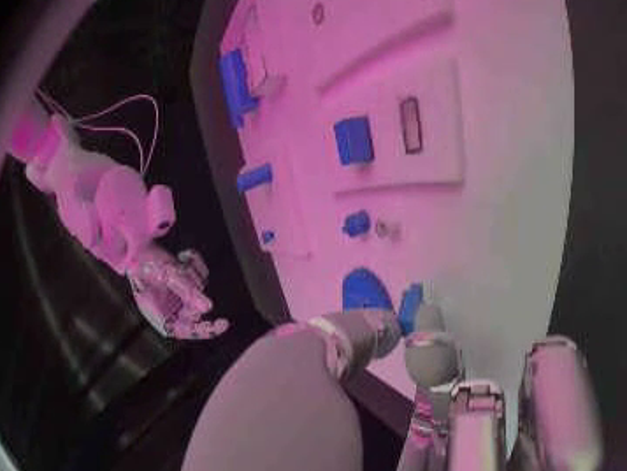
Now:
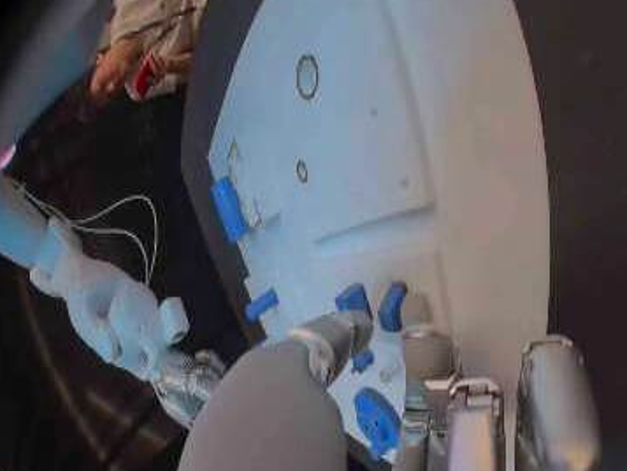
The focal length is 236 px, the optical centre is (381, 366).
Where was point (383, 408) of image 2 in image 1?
[378, 288]
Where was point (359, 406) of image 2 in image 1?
[347, 288]
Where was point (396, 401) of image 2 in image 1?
[390, 279]
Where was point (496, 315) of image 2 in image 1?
[520, 128]
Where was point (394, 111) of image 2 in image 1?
out of view
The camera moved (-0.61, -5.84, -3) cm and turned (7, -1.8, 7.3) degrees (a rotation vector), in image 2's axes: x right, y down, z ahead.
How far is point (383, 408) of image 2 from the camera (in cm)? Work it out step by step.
Match in image 1: (378, 288)
Lens distortion: too large to triangulate
Estimated depth ≈ 21.9 cm
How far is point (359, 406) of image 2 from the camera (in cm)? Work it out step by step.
Match in image 1: (347, 288)
Lens distortion: too large to triangulate
Estimated depth ≈ 23.8 cm
